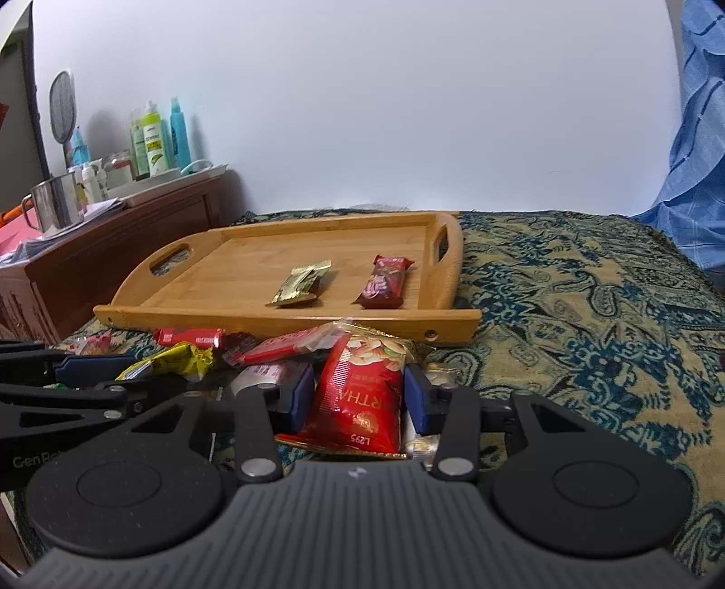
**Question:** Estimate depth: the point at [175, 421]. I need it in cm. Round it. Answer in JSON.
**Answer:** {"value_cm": 8}

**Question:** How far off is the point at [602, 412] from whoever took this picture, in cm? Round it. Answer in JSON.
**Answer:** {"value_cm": 14}

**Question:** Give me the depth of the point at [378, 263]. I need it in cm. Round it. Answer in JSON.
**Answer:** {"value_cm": 29}

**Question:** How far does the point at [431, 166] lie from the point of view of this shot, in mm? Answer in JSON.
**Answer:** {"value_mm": 609}

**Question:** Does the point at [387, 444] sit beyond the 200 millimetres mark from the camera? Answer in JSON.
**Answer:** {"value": false}

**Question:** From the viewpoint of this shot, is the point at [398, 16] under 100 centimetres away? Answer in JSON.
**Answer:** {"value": true}

